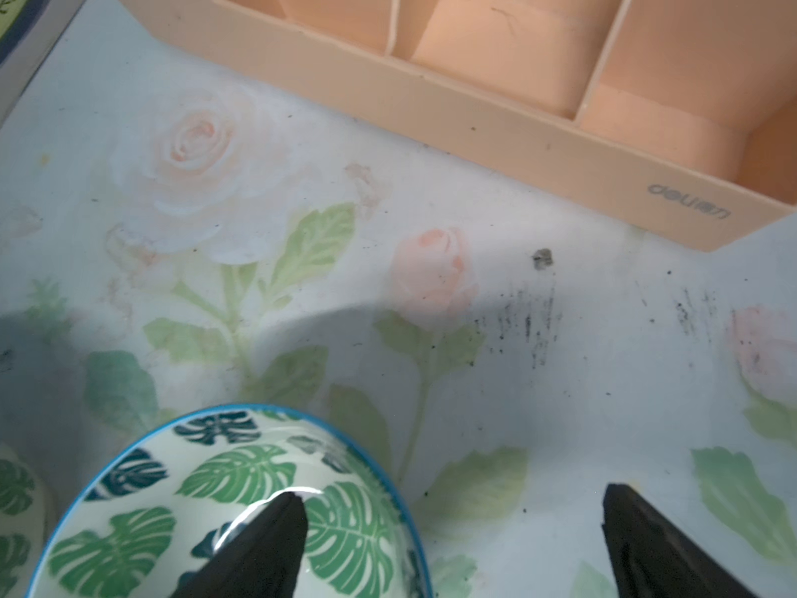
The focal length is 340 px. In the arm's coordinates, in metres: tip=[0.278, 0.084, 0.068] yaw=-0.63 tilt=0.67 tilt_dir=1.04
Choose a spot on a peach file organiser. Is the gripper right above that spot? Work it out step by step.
Peach file organiser: pixel (678, 113)
Where the gripper would land: (455, 455)
Offset right in the image ≈ 0.113 m
Offset up in the image ≈ 0.158 m
Image right, in the arm's axes = (cos(yaw), sin(yaw)) = (cos(-0.63), sin(-0.63)) = (0.808, -0.589)
Image up, in the arm's axes = (-sin(yaw), cos(yaw)) = (0.589, 0.808)
Move = offset right * image right + offset up * image up = 0.113 * (0.808, -0.589) + 0.158 * (0.589, 0.808) = (0.184, 0.061) m
Goal = tip + move = (0.278, 0.084) + (0.184, 0.061) = (0.462, 0.145) m
Distance to move = sqrt(0.184^2 + 0.061^2) = 0.194 m
Lined up (within 0.02 m)? 0.194 >= 0.02, so no
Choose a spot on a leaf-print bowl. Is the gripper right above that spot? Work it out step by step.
Leaf-print bowl: pixel (143, 528)
Where the gripper would land: (455, 455)
Offset right in the image ≈ -0.107 m
Offset up in the image ≈ -0.018 m
Image right, in the arm's axes = (cos(yaw), sin(yaw)) = (cos(-0.63), sin(-0.63)) = (0.808, -0.589)
Image up, in the arm's axes = (-sin(yaw), cos(yaw)) = (0.589, 0.808)
Move = offset right * image right + offset up * image up = -0.107 * (0.808, -0.589) + (-0.018) * (0.589, 0.808) = (-0.097, 0.048) m
Goal = tip + move = (0.278, 0.084) + (-0.097, 0.048) = (0.181, 0.132) m
Distance to move = sqrt((-0.097)^2 + 0.048^2) = 0.108 m
Lined up (within 0.02 m)? 0.108 >= 0.02, so no
